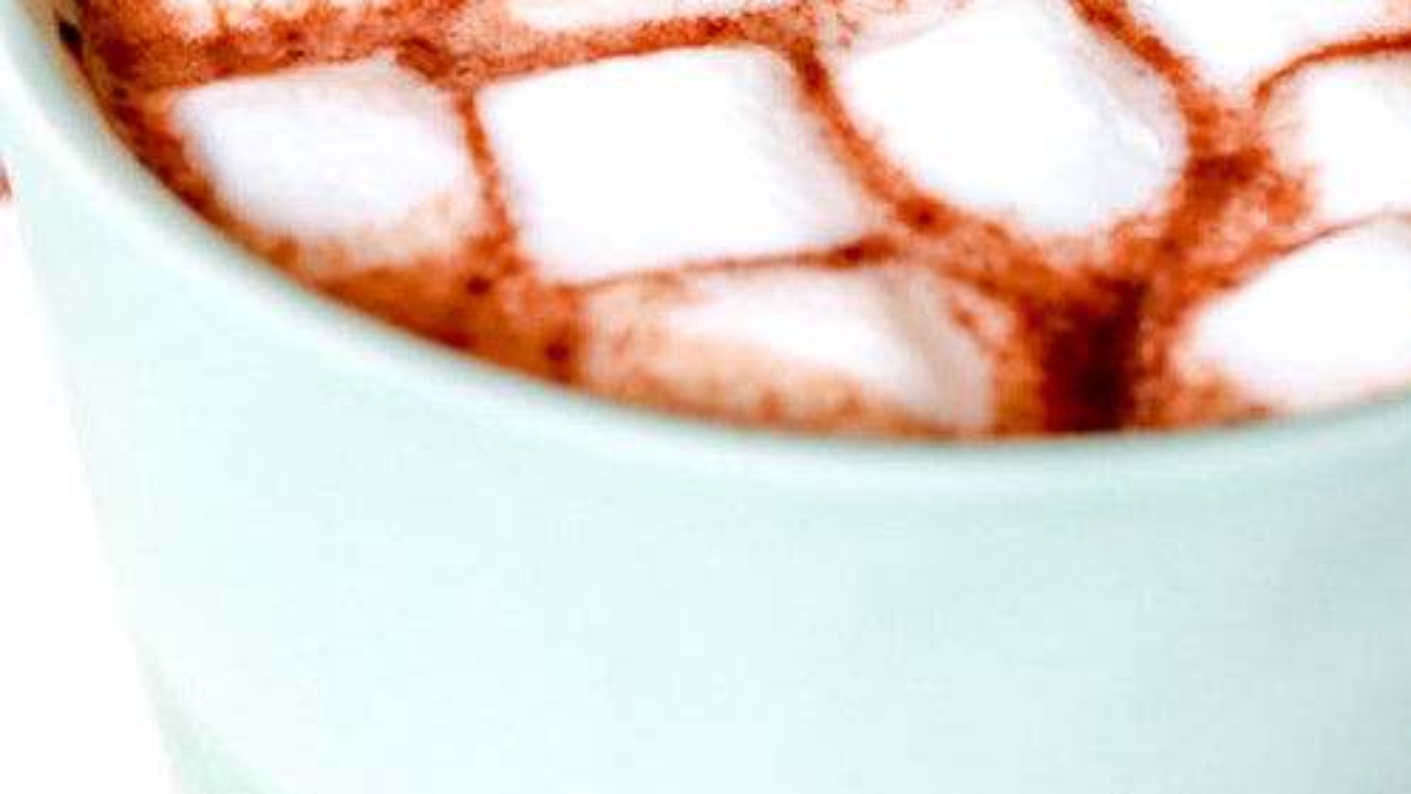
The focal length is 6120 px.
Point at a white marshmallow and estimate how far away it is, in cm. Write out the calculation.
Pixel: (797, 347)
Edge pixels: (582, 330), (993, 364)
Size in the image = √((993 − 582)² + (364 − 330)²) = 412 px
Real size ≈ 1.9 cm
Distance from the camera = focal length × real size ÷ size in the image = 6120 × 1.9 ÷ 412 = 28.2 cm
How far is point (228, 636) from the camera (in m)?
0.287
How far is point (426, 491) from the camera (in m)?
0.269
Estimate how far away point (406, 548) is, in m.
0.272
